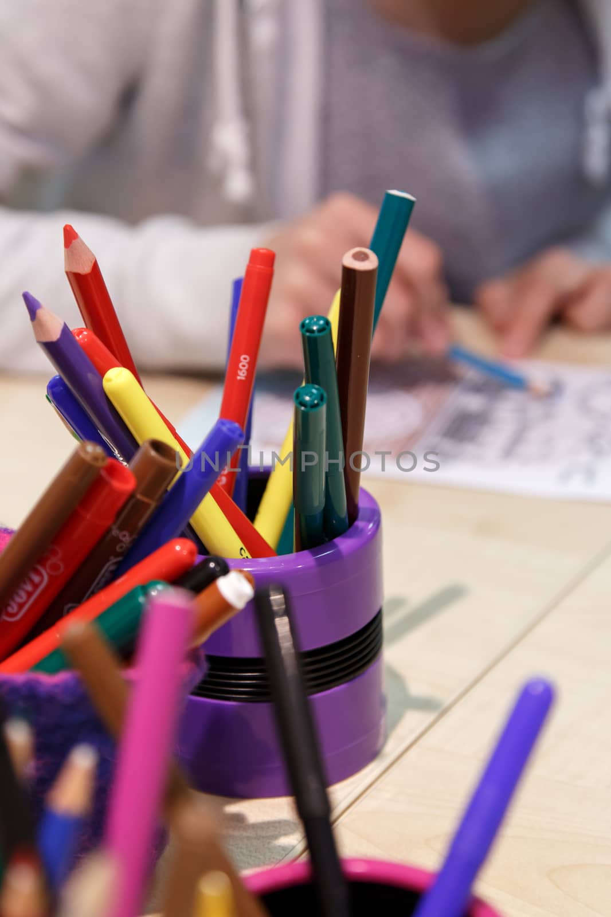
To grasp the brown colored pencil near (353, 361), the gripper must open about 1.0 cm.
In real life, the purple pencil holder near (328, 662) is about 11.3 cm long.
